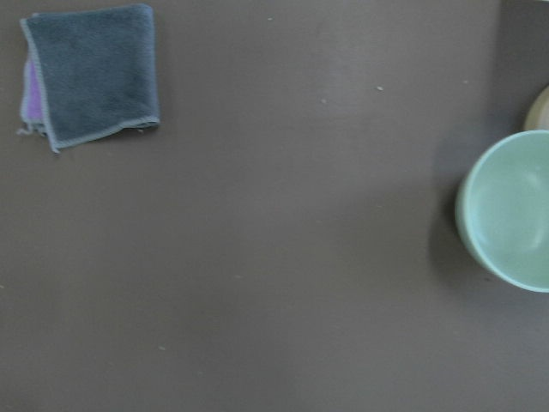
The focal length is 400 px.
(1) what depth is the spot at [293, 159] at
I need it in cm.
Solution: I'd estimate 38.5 cm.
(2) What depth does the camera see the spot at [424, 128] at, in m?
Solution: Depth: 0.389 m.
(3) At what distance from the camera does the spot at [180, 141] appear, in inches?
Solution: The camera is 15.2 in from the spot at [180, 141].
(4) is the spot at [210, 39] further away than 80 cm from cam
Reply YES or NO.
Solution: NO.
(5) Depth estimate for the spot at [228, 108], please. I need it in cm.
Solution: About 39.0 cm from the camera.
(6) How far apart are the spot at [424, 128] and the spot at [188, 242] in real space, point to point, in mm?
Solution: Around 254 mm, point to point.
